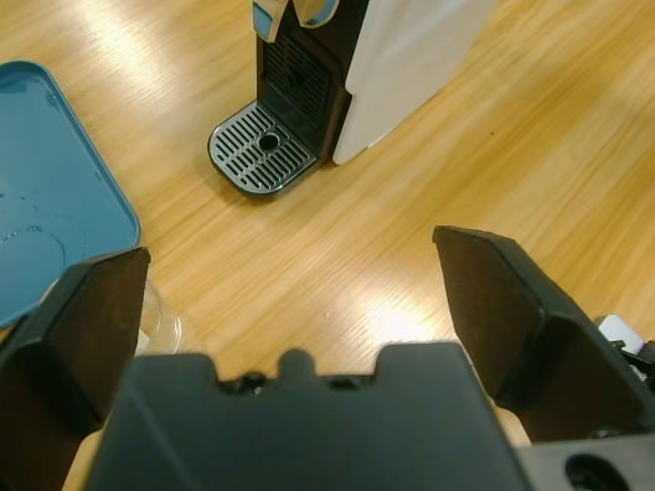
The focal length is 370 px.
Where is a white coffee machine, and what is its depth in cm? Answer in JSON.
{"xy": [365, 34], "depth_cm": 21.2}
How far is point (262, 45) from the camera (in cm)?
28.1
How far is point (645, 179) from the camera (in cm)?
39.6
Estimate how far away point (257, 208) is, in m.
0.341
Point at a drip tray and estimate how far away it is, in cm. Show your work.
Pixel: (254, 151)
Endpoints: (226, 122), (288, 184)
Apparent span = sqrt((288 - 226)^2 + (184 - 122)^2) = 88 px
Actual span: about 8.2 cm
Distance from the camera = focal length * actual span / apparent span = 370 * 8.2 / 88 = 34.5 cm
